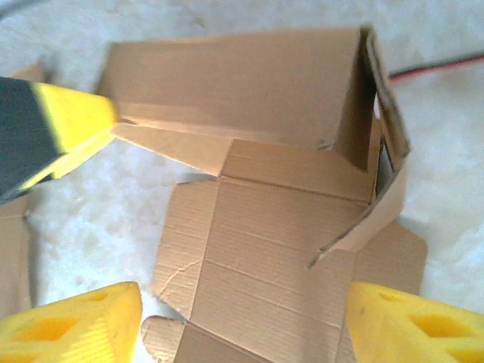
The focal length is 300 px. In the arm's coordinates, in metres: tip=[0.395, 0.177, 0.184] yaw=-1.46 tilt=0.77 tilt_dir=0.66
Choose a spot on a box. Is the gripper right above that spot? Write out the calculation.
Box: pixel (268, 111)
Where the gripper would land: (338, 261)
Error right in the image ≈ 0.002 m
Error up in the image ≈ 0.070 m
Image right, in the arm's axes = (cos(yaw), sin(yaw)) = (cos(-1.46), sin(-1.46)) = (0.111, -0.994)
Image up, in the arm's axes = (-sin(yaw), cos(yaw)) = (0.994, 0.111)
Move = error right * image right + error up * image up = 0.002 * (0.111, -0.994) + 0.070 * (0.994, 0.111) = (0.070, 0.006) m
Goal = tip + move = (0.395, 0.177) + (0.070, 0.006) = (0.465, 0.183) m
Length of the move = sqrt(0.070^2 + 0.006^2) = 0.070 m
Lined up (within 0.02 m)? 0.070 >= 0.02, so no
